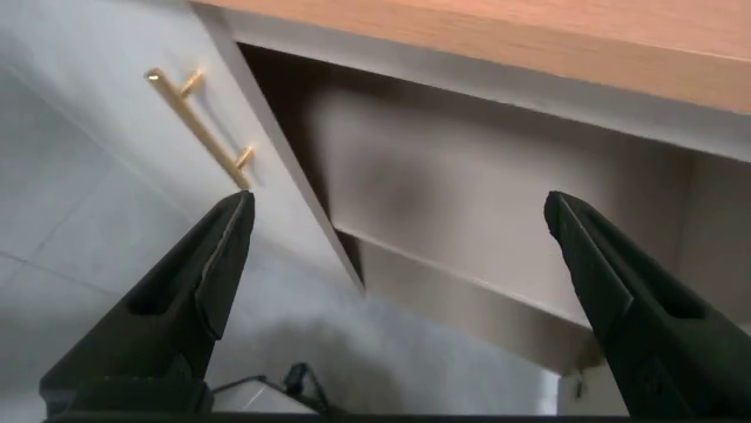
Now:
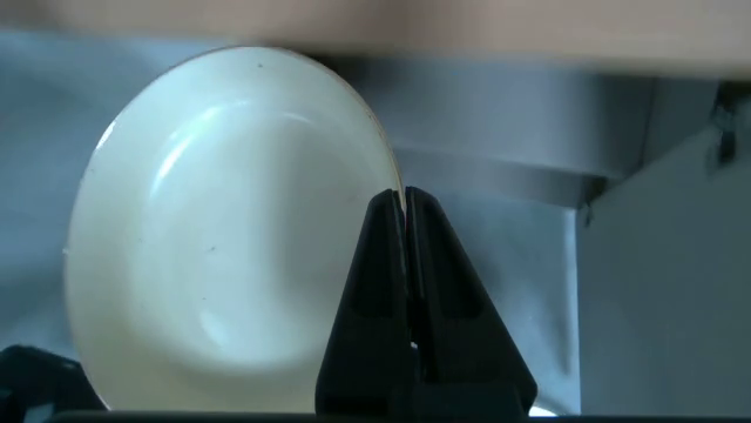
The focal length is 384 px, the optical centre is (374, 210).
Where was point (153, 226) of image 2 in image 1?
out of view
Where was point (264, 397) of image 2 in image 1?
out of view
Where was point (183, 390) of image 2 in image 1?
out of view
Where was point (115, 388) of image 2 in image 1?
out of view
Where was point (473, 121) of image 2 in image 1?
[473, 238]
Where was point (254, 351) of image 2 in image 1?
out of view
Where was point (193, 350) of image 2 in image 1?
out of view
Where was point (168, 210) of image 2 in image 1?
out of view
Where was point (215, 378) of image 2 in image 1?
out of view
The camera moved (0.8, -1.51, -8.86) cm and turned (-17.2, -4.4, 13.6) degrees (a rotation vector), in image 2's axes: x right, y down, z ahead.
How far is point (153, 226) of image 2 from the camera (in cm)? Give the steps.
Same point in image 1: out of view, so can't triangulate
Estimated depth ~ 17.3 cm
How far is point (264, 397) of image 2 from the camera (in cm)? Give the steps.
Same point in image 1: out of view, so can't triangulate
Estimated depth ~ 15.1 cm
